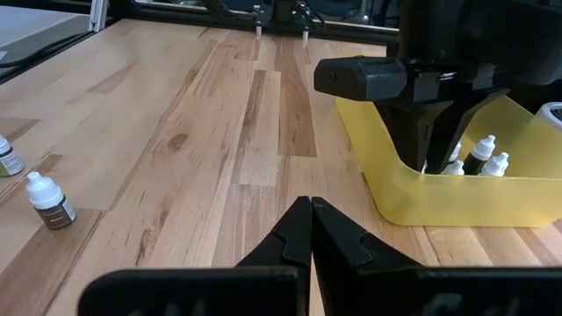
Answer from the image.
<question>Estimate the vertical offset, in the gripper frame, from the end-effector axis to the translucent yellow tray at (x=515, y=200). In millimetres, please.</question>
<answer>down 58 mm</answer>
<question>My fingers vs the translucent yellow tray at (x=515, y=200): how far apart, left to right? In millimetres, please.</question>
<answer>right 182 mm</answer>
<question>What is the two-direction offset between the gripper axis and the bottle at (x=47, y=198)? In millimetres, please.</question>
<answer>left 174 mm, then down 39 mm</answer>
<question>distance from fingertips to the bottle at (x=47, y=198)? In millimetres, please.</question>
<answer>about 195 mm</answer>
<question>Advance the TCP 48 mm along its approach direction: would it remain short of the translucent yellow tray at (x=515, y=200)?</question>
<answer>yes</answer>
